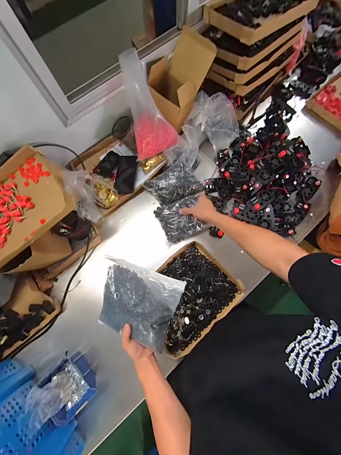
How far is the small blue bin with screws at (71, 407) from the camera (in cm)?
53.9
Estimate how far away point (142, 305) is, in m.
0.434
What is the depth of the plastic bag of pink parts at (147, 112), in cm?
61.2
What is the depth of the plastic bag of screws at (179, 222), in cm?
67.2
